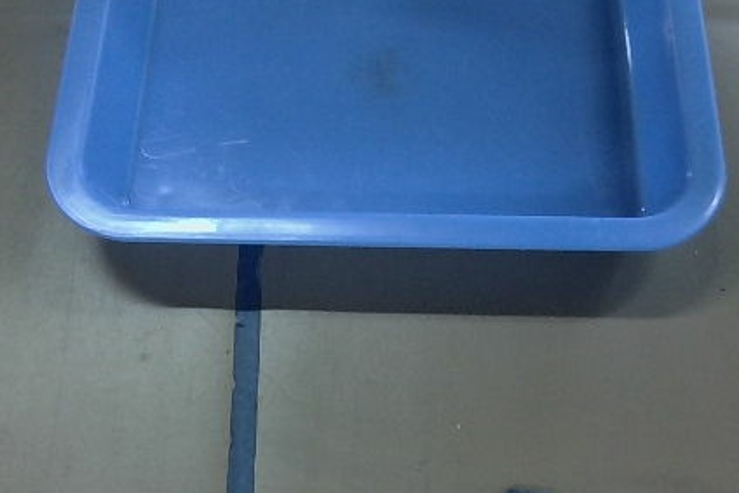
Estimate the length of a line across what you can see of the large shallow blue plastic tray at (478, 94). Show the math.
Actual size ≈ 26.2 cm
Opposite edges: (60, 94), (713, 94)
Size in pixels = 713 - 60 = 653 px
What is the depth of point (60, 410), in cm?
31.3
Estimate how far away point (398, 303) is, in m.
0.328
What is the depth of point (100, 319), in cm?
32.6
